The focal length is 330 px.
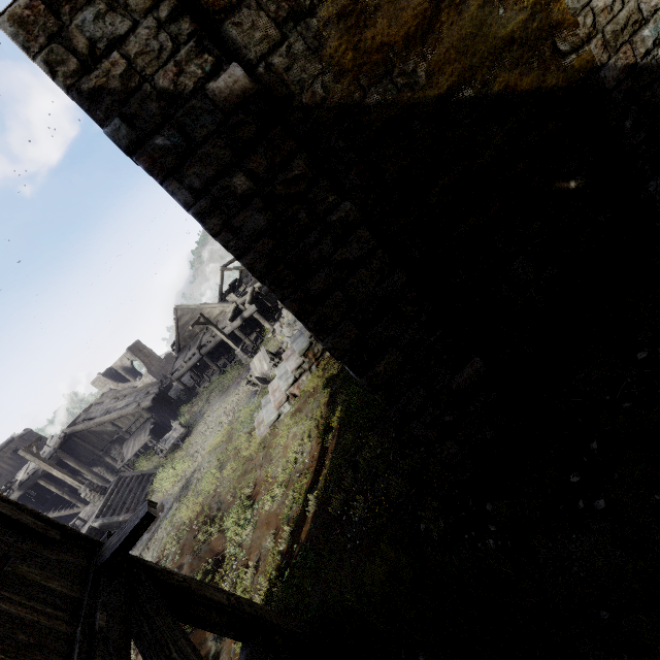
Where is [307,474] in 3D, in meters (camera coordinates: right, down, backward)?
(-0.62, 4.04, -9.20)

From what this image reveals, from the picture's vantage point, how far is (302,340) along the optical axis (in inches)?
529

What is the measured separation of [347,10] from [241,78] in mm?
1444

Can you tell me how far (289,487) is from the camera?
372 inches

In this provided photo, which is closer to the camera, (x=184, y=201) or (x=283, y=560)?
(x=184, y=201)

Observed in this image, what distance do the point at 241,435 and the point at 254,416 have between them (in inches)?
43.7

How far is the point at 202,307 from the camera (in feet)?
91.8

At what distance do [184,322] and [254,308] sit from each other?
8.62 m

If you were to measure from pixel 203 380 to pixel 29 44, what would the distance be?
96.1 ft

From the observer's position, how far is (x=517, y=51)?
158 inches

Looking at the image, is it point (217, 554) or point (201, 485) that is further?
point (201, 485)

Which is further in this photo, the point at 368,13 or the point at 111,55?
the point at 368,13

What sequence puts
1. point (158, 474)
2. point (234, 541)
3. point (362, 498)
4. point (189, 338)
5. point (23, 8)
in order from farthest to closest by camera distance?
1. point (189, 338)
2. point (158, 474)
3. point (234, 541)
4. point (362, 498)
5. point (23, 8)

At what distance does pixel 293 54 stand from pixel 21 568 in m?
5.39

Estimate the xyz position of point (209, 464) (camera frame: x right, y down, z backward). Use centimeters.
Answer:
(-536, 601, -1473)

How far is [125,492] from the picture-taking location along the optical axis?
18172mm

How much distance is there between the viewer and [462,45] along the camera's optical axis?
3838 mm

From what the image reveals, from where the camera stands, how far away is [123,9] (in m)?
2.88

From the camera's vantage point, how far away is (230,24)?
3.31 m

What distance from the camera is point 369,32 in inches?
141

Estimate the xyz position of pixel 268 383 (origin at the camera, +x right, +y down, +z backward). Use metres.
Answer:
(-3.14, 2.72, -16.89)

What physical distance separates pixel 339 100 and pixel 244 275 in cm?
3961

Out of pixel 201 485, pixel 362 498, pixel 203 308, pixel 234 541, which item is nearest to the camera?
pixel 362 498
